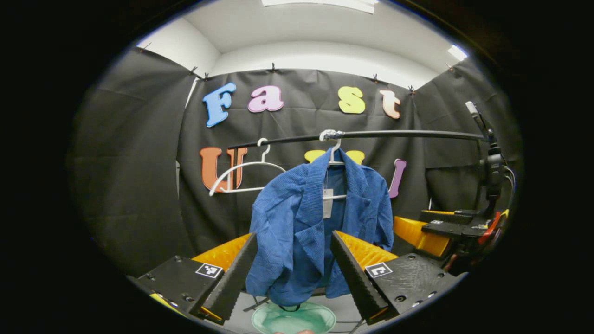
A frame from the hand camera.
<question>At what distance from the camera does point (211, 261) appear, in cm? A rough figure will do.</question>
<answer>8</answer>
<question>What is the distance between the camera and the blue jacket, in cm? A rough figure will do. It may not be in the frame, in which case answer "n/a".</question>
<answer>29</answer>
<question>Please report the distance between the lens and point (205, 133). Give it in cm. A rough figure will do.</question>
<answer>76</answer>
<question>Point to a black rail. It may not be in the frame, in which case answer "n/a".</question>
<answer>(395, 134)</answer>
